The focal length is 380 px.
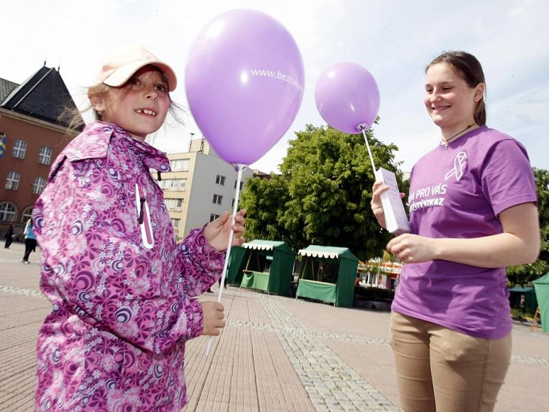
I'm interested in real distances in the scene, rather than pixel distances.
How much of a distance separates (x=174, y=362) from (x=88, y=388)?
32 cm

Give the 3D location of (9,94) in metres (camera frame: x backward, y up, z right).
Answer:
(-41.47, 12.21, -29.05)

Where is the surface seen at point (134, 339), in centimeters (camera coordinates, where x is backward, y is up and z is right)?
(-103, -36, -38)

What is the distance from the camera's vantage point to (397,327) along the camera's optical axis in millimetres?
1683

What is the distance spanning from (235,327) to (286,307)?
19.2 ft

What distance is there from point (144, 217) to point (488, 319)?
128 centimetres

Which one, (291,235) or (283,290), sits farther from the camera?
(291,235)

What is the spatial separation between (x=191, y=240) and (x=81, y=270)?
0.71m

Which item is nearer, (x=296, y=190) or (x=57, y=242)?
(x=57, y=242)

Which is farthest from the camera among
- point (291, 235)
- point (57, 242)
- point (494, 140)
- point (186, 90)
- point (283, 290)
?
point (291, 235)

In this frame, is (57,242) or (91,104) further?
(91,104)

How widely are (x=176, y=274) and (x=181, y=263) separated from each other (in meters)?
0.17

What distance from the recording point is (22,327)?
17.0 ft

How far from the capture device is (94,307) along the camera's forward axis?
102 centimetres

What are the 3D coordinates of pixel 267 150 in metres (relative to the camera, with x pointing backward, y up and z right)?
(-2.20, 0.32, -0.04)

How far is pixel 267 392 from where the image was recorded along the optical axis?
393 cm

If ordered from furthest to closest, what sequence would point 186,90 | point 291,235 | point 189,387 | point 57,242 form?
point 291,235, point 189,387, point 186,90, point 57,242

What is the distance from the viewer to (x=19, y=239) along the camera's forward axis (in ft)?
118

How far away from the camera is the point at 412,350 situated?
1.60 metres

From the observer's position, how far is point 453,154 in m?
1.64

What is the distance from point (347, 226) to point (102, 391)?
19.5 meters

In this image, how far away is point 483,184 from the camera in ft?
4.84

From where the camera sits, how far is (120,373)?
1.14m
